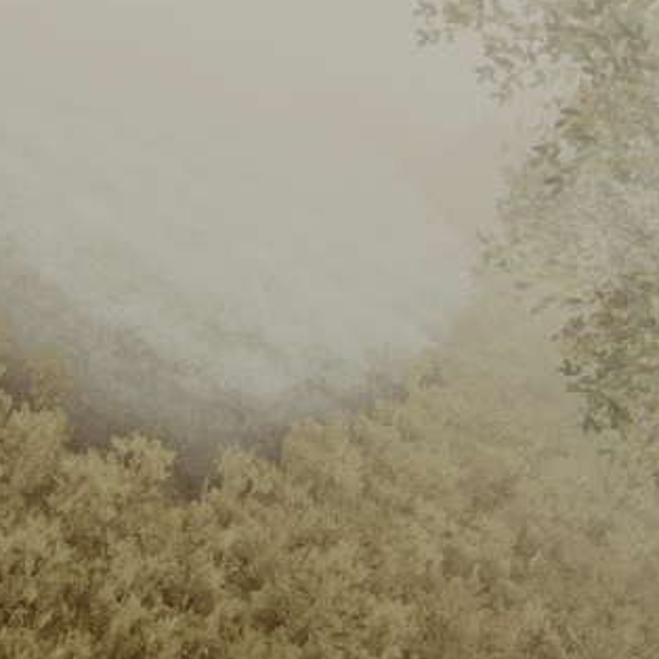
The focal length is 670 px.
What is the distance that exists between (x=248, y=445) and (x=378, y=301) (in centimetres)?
752

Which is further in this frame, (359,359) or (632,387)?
(359,359)

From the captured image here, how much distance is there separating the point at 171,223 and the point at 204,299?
346cm

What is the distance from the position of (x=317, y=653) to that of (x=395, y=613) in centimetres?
73

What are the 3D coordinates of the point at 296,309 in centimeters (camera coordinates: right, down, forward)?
(-66, -38, 1223)

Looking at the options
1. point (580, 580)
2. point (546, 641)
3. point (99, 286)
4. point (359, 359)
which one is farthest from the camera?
point (359, 359)

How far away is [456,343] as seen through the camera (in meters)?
13.9

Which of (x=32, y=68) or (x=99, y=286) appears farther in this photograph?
(x=32, y=68)

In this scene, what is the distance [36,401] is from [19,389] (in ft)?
1.07

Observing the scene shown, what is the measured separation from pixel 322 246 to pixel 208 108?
51.2ft

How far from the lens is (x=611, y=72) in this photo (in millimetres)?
6343

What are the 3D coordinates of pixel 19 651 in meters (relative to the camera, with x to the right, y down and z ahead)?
(-1.81, 1.88, 3.70)

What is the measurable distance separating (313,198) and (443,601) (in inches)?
689

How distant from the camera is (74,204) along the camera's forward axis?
12.0 meters

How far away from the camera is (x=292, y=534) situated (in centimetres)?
623

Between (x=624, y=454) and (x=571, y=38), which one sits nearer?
(x=571, y=38)

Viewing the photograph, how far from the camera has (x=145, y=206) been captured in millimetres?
13860

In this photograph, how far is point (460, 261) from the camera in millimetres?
20741

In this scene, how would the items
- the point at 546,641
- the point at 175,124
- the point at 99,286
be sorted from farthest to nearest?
the point at 175,124, the point at 99,286, the point at 546,641

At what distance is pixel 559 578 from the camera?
6.95 meters

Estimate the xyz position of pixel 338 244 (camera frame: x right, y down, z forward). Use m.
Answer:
(0.13, -2.25, 17.83)

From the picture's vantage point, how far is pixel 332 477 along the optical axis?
7.40 m
